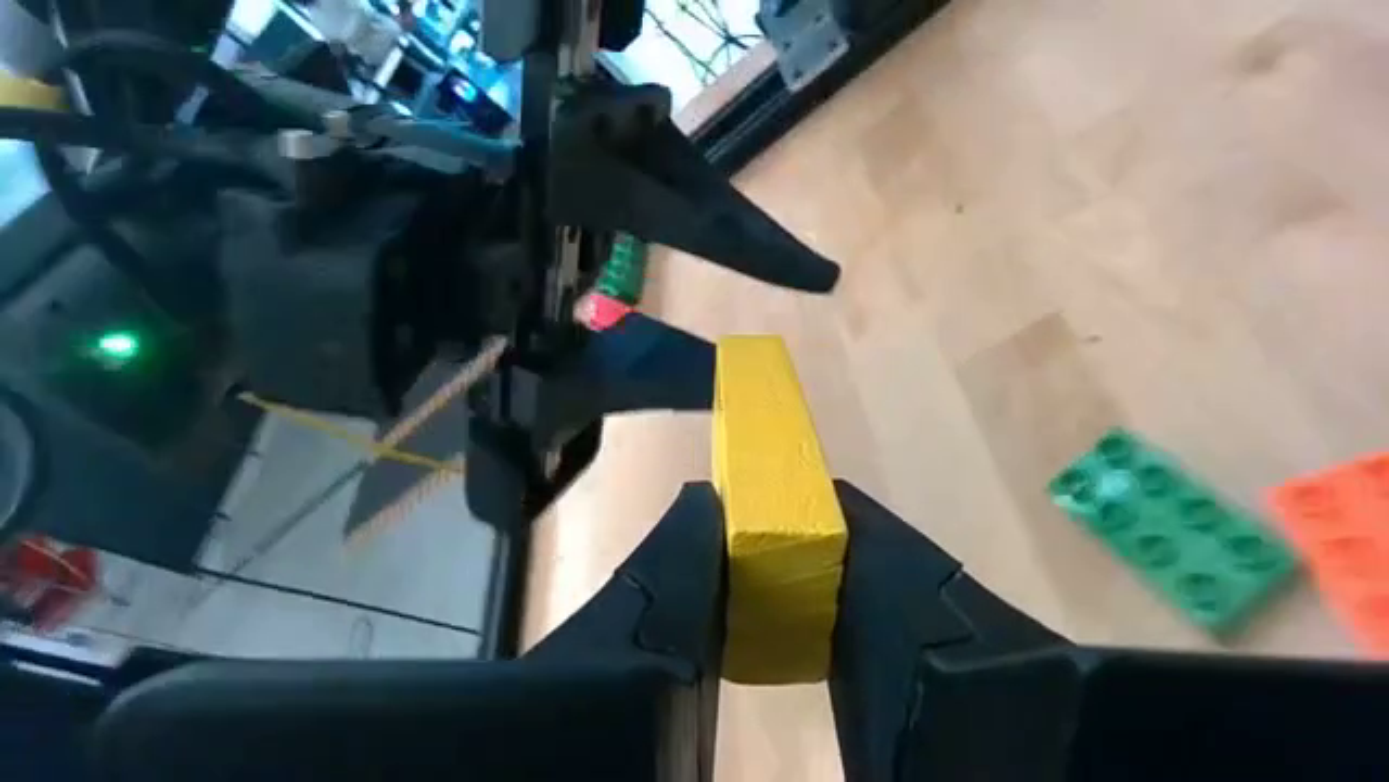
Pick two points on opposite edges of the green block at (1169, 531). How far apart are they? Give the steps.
Physical size: about 3.1 cm
Edge pixels: (1138, 569), (1206, 487)
Size in the image = sqrt((1206 - 1138)^2 + (569 - 487)^2) = 107 px
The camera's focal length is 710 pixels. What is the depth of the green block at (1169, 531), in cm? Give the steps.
Depth = focal length * physical size / size in the image = 710 * 3.1 / 107 = 20.6 cm
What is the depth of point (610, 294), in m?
0.545
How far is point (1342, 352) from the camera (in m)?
0.216
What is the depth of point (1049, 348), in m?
0.286
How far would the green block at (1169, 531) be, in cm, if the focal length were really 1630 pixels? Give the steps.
Depth = focal length * physical size / size in the image = 1630 * 3.1 / 107 = 47.2 cm
